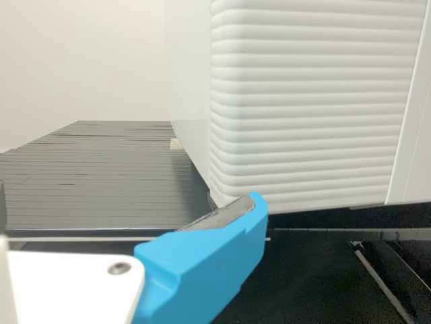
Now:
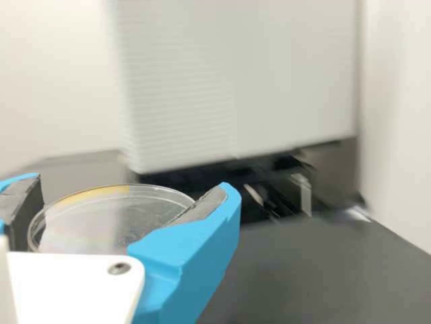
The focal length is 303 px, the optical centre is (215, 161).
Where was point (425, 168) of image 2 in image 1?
out of view
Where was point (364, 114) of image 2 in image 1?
out of view
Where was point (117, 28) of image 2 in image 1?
out of view
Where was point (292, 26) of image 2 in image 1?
out of view
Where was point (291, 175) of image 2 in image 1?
out of view
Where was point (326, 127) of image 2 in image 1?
out of view
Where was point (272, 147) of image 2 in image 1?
out of view
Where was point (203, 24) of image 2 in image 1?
out of view
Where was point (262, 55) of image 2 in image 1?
out of view
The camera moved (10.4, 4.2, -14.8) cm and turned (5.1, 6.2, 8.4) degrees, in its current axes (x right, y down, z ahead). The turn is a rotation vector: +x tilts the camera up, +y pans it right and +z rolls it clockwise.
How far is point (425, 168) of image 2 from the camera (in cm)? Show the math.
Same point in image 1: out of view, so can't triangulate
Estimated depth ≈ 41.5 cm
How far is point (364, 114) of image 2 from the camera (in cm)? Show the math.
Same point in image 1: out of view, so can't triangulate
Estimated depth ≈ 48.1 cm
